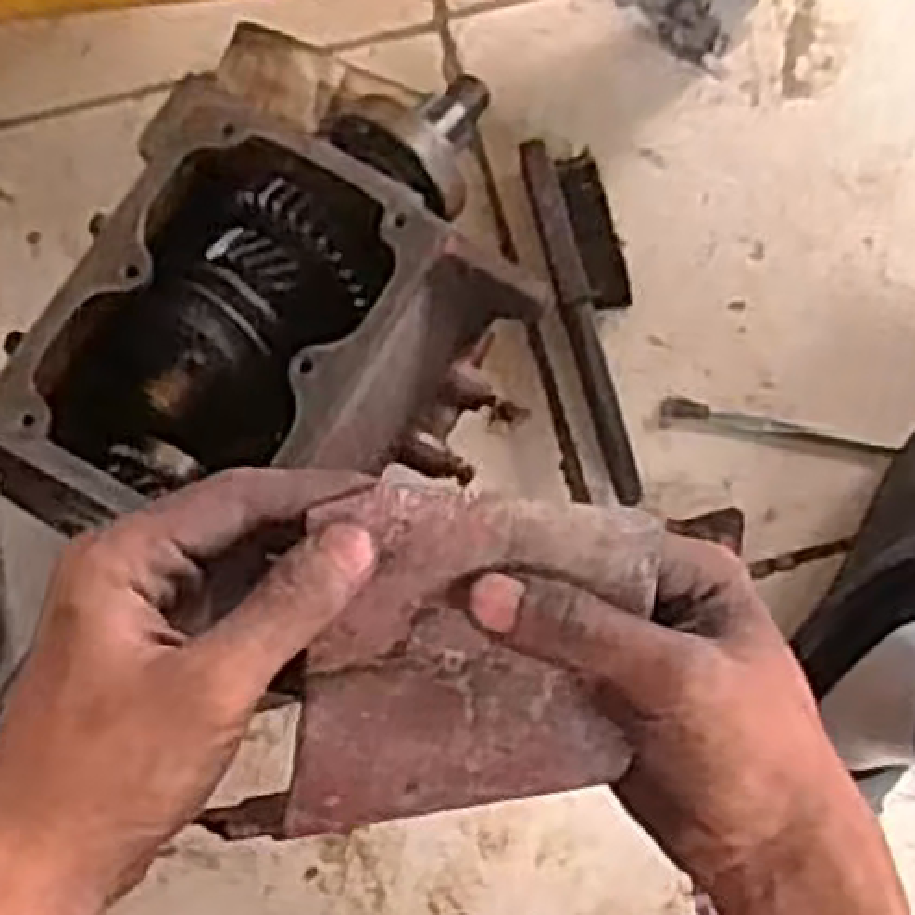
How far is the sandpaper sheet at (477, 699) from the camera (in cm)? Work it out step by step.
Edge pixels: (294, 747), (627, 750)
Actual size ≈ 9.5 cm
Apparent size = √((627 − 294)² + (750 − 747)²) = 333 px
Focal length ≈ 1430 px
Distance from the camera = focal length × actual size ÷ apparent size = 1430 × 9.5 ÷ 333 = 40.8 cm
